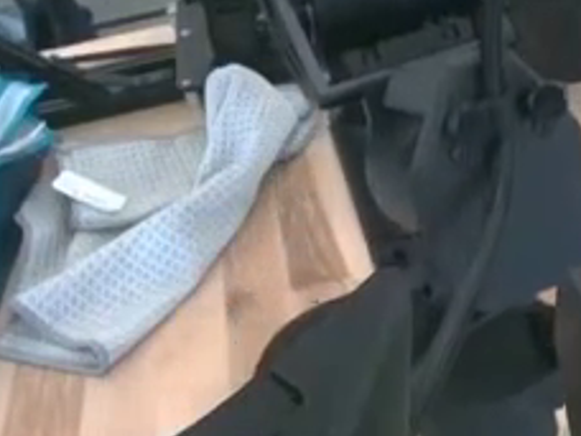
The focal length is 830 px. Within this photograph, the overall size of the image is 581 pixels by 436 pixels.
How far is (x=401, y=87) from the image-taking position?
0.876ft

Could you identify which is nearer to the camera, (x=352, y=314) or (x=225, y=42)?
(x=352, y=314)

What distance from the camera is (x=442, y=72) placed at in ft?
0.786

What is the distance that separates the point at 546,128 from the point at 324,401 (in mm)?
185

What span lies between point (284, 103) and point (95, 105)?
207 millimetres

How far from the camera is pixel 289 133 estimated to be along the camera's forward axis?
65.3 cm

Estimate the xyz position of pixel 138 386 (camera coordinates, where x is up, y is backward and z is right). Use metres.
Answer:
(-0.098, -0.513, -0.087)

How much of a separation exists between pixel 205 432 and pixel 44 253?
562 mm

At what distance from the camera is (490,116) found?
23.3 cm

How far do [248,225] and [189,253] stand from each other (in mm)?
55

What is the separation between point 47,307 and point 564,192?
39.7 centimetres

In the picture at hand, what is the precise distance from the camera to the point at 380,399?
7.5cm

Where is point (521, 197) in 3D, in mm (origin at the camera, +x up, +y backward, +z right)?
(6, -239, 69)

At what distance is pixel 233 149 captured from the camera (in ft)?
2.039

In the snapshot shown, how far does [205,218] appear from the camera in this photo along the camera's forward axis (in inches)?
23.11

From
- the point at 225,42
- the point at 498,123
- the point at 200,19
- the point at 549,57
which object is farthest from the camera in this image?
the point at 200,19

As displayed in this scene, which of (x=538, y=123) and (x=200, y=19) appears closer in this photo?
(x=538, y=123)

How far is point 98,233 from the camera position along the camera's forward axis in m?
0.615

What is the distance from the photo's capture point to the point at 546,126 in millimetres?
236

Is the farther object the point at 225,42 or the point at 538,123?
the point at 225,42

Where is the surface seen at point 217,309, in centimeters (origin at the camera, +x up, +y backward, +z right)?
(-5.8, -54.9, -4.4)

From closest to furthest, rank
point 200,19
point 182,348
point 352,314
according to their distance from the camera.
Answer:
point 352,314 < point 182,348 < point 200,19

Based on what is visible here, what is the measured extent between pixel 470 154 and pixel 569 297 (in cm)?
14.3
